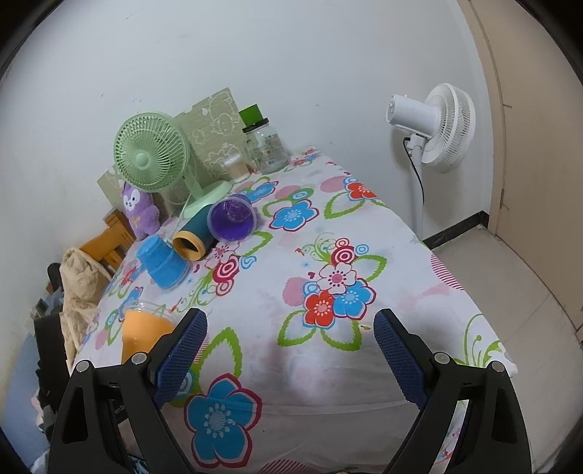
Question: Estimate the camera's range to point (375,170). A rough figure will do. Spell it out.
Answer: seventy-four centimetres

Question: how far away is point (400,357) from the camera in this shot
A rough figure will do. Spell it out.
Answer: eight centimetres

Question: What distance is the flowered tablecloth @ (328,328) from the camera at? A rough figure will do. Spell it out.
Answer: eighteen centimetres

